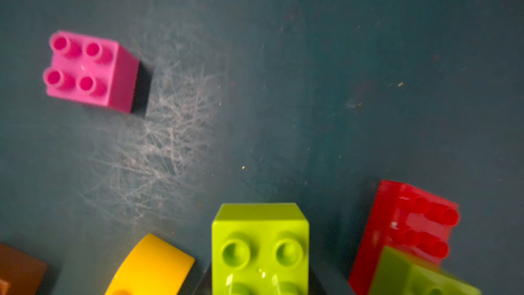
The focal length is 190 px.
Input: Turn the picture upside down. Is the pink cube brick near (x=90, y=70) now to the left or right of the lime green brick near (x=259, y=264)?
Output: right
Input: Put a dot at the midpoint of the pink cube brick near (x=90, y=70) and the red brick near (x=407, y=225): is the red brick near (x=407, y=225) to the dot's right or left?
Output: right
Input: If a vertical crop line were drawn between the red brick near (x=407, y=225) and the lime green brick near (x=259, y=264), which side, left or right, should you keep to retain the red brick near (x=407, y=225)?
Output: right
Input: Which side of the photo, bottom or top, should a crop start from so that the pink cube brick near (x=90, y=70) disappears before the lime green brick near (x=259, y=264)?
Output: top
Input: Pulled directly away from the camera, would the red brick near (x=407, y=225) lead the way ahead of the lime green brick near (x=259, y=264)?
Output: yes
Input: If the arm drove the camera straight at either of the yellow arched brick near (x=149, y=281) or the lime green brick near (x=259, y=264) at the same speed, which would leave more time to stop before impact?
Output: the yellow arched brick
